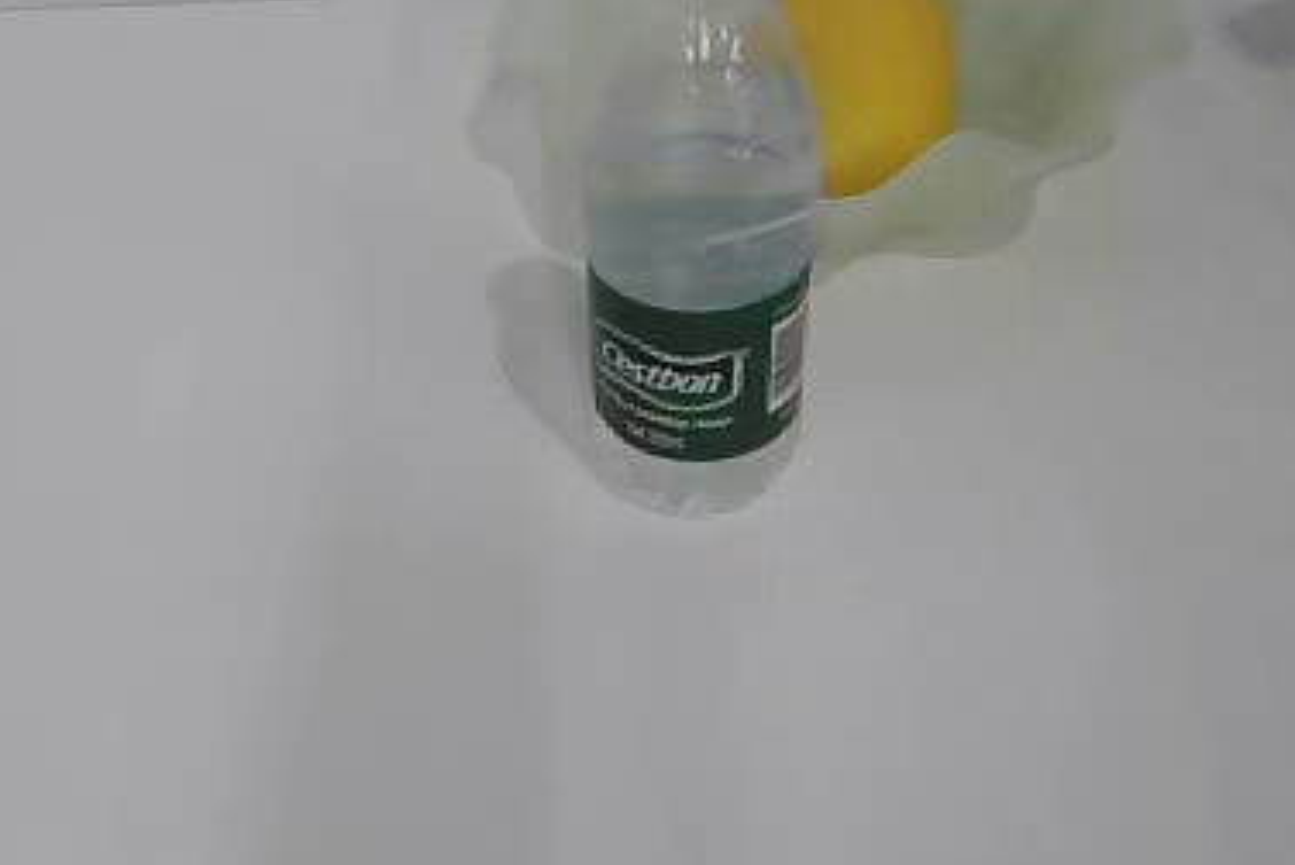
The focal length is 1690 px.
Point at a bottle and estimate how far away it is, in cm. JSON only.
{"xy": [704, 149], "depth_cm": 39.5}
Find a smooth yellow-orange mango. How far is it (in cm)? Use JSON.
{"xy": [866, 12], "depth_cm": 53.3}
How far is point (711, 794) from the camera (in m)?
0.41
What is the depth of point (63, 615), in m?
0.46
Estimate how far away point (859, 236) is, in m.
0.52
